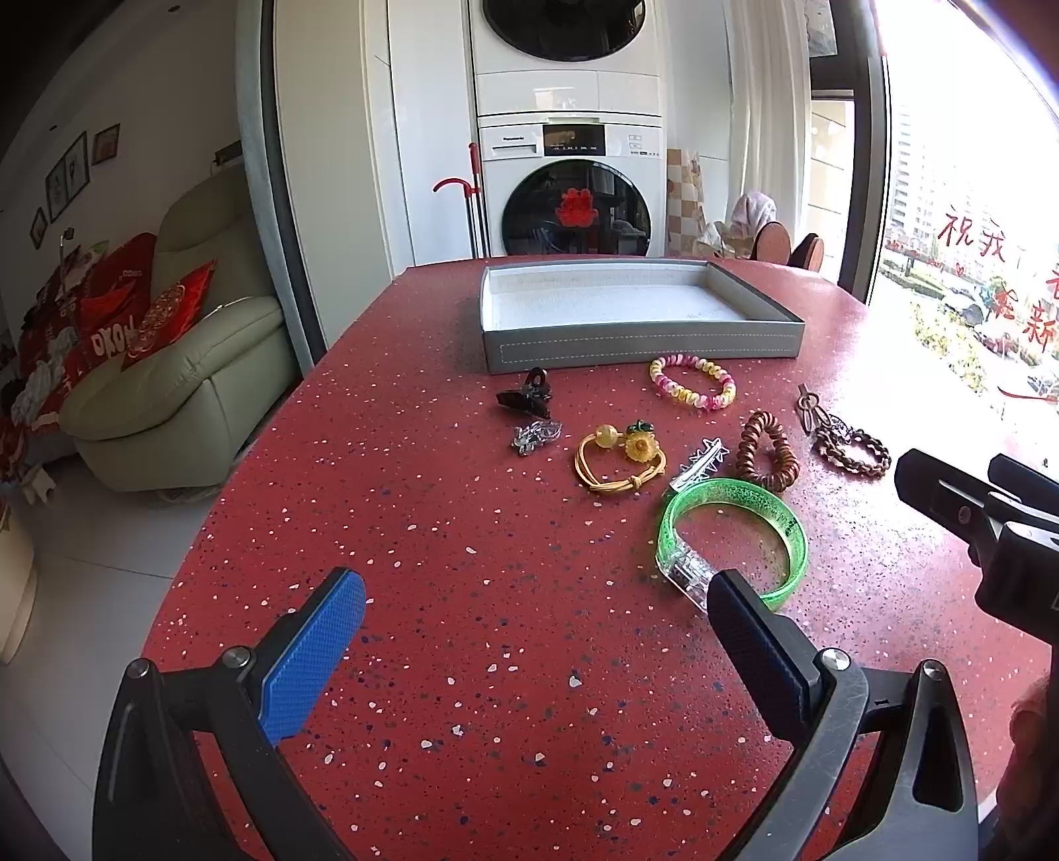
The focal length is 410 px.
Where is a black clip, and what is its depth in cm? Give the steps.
Pixel: (531, 399)
Opposite edges: (521, 411), (536, 368)
Apparent span = √((536 − 521)² + (411 − 368)²) = 46 px
Real span ≈ 3.1 cm
Depth = focal length × real span ÷ apparent span = 410 × 3.1 ÷ 46 = 27.6 cm
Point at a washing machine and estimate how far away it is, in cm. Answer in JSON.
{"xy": [568, 187], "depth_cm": 108.9}
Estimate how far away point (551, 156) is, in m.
1.022
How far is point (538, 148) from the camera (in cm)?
100.5
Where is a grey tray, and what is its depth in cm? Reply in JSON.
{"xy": [623, 309], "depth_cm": 39.6}
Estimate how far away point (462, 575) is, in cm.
17.7
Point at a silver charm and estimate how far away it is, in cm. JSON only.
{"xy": [535, 434], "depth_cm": 24.1}
